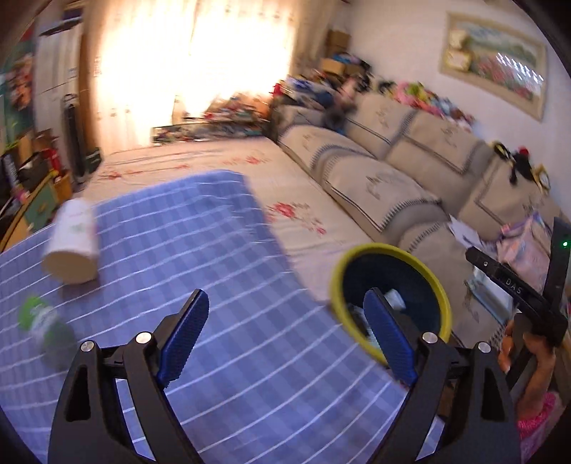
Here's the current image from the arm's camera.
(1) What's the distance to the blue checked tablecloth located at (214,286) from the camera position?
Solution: Approx. 0.215m.
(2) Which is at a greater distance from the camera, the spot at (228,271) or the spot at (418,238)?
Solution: The spot at (418,238).
